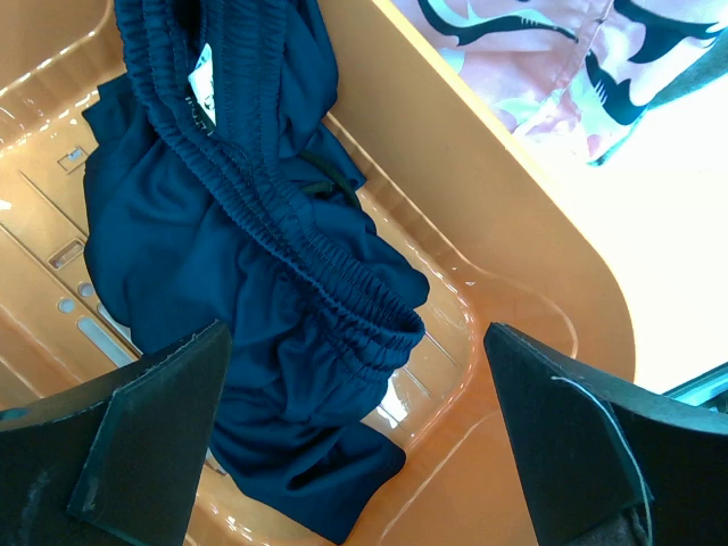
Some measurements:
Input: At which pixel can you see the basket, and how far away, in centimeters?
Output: [512, 217], 24.9 centimeters
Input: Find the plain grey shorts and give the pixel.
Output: plain grey shorts not found
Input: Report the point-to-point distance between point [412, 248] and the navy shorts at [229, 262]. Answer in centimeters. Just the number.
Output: 15.5
